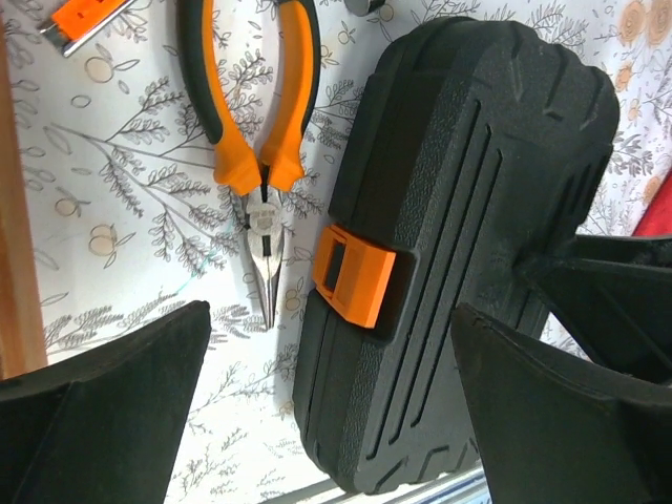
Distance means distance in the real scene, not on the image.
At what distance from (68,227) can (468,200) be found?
168 millimetres

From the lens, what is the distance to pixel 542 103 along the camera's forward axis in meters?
0.184

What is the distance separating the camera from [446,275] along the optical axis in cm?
18.9

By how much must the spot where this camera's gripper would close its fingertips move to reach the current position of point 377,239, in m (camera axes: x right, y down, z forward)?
(0.021, -0.027, 0.033)

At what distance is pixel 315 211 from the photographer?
219 mm

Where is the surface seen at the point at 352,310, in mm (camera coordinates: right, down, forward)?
(6, 24, 188)

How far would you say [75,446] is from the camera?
0.235 feet

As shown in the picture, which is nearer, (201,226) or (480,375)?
(480,375)

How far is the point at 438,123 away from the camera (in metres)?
0.164

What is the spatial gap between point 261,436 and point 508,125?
0.222 meters

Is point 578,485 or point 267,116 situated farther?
point 267,116

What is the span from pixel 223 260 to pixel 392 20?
14.8 centimetres

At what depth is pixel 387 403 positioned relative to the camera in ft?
0.654

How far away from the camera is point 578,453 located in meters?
0.070

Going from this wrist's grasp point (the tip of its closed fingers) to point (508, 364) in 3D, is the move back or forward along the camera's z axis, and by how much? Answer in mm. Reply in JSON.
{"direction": "back", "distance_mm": 51}

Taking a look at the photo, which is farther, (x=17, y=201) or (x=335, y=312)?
(x=335, y=312)

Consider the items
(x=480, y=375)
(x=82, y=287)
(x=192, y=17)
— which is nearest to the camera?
(x=480, y=375)

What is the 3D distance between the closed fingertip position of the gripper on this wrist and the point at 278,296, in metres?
0.081

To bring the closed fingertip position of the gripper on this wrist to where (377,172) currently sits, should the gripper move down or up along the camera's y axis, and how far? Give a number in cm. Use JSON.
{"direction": "up", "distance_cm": 5.7}

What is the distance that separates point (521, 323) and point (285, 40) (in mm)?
195

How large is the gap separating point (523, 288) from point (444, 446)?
0.341ft

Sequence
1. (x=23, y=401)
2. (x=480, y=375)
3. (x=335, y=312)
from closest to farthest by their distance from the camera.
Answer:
1. (x=23, y=401)
2. (x=480, y=375)
3. (x=335, y=312)

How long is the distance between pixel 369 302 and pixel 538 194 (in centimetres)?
10.2

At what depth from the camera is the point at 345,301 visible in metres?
0.191

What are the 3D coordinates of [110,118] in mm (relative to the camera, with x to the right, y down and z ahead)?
(-89, -55, 158)

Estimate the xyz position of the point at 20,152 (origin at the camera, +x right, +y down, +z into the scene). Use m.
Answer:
(-0.116, -0.038, 0.148)

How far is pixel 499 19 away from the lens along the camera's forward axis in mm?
238
